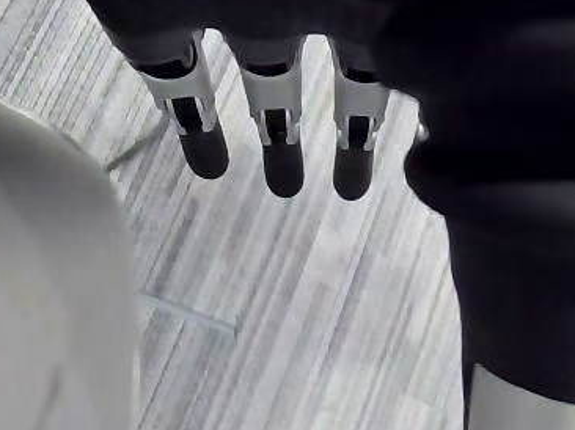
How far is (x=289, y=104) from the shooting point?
0.155m

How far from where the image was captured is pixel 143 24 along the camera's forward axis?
103 millimetres

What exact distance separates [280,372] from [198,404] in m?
0.122

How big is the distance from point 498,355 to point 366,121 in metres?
0.113

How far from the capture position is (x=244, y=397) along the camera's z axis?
2.255 feet

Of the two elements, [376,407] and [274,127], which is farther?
[376,407]

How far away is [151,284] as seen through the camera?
64.9cm

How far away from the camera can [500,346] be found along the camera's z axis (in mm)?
56

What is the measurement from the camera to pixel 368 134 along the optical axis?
0.545 ft

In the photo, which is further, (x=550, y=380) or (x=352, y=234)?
(x=352, y=234)

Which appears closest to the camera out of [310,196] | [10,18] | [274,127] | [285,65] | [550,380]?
[550,380]

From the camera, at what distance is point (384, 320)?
31.12 inches

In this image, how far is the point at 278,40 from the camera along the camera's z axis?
0.096m

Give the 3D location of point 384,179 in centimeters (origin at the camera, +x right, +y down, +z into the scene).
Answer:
(16.6, -6.1, 80.4)

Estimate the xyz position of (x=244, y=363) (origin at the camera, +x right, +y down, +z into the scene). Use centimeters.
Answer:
(-6.1, 21.6, 69.1)

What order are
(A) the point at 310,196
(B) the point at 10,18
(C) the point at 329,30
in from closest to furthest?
(C) the point at 329,30 < (B) the point at 10,18 < (A) the point at 310,196

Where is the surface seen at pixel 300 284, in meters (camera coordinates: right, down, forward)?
(0.021, 0.109, 0.733)

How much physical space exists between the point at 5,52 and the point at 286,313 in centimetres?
45.9

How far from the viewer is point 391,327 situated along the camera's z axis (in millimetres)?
796

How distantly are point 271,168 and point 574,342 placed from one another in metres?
0.153

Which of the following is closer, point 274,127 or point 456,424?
point 274,127

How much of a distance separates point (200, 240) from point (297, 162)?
501 millimetres

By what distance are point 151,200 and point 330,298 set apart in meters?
0.300
